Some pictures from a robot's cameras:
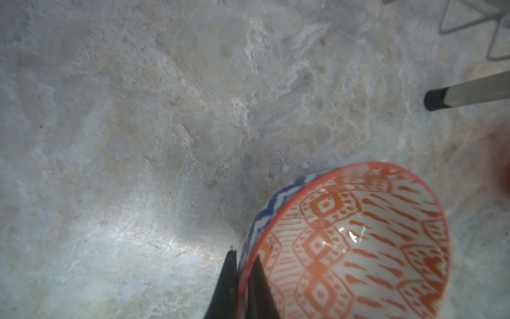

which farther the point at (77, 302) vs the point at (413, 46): the point at (413, 46)
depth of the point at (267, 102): 13.0 centimetres
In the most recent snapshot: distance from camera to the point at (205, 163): 12.6 centimetres
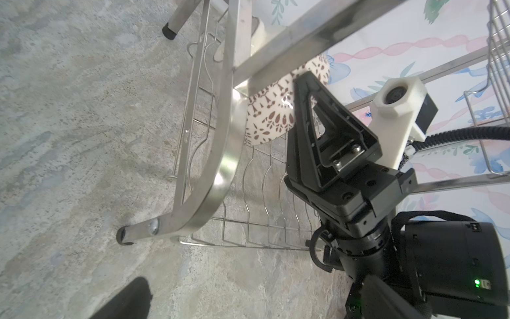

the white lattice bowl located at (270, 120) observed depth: 16.8 centimetres
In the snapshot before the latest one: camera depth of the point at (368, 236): 11.9 centimetres
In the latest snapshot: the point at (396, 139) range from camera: 19.0 centimetres
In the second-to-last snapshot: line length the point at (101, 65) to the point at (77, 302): 14.5 centimetres
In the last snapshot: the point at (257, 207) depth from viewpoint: 32.5 centimetres
